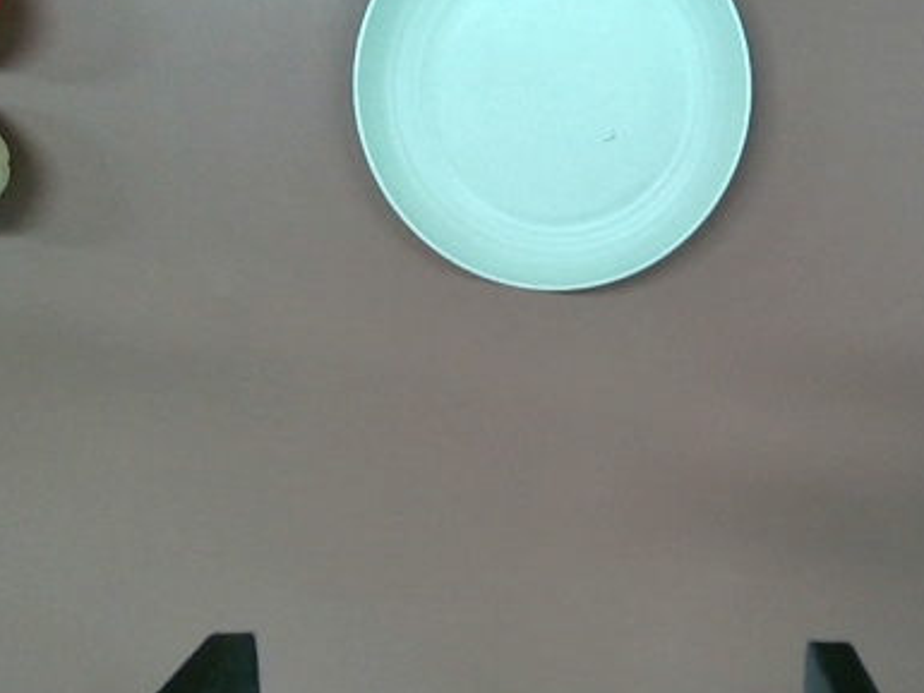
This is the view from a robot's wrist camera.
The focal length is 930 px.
| the green plate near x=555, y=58 up/down offset (gripper frame) | up: 6.6 inches |
| forward distance from the fingertips along the gripper's axis to the green plate | 15.7 inches |
